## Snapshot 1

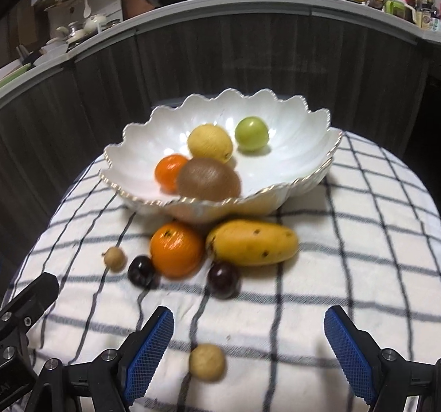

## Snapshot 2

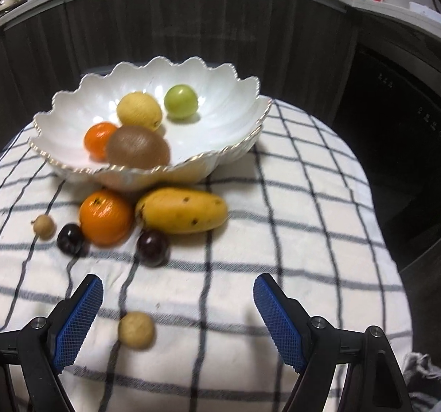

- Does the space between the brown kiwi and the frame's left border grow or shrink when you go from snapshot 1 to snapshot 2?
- shrink
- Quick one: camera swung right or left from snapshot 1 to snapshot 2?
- right
